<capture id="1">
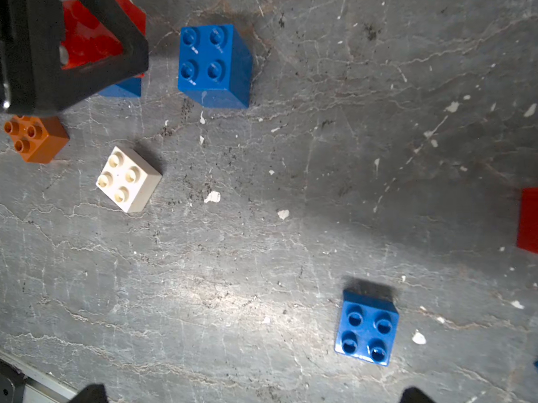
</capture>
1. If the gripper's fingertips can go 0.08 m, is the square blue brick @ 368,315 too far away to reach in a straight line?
yes
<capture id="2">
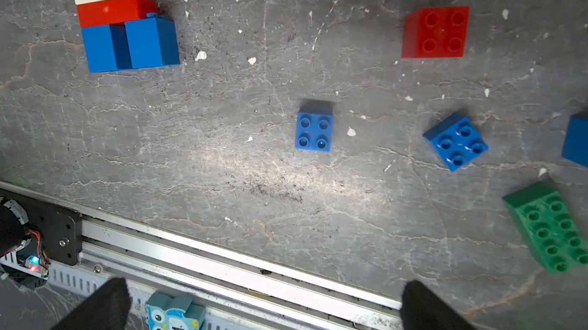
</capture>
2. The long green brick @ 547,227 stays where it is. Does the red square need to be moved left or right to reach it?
right
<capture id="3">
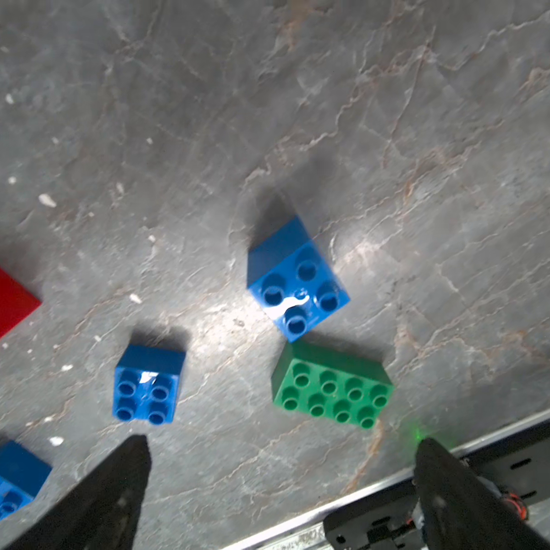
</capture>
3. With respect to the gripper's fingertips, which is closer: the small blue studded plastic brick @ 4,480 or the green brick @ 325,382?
the green brick
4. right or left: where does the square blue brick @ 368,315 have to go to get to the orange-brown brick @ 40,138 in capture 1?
left
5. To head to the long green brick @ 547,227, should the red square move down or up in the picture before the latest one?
down
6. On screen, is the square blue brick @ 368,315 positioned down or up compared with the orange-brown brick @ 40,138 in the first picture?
down
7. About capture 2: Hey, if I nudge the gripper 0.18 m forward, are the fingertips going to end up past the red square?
yes
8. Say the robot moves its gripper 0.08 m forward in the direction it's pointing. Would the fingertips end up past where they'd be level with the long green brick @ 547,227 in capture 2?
no
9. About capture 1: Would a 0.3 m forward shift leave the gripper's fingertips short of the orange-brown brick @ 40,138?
no
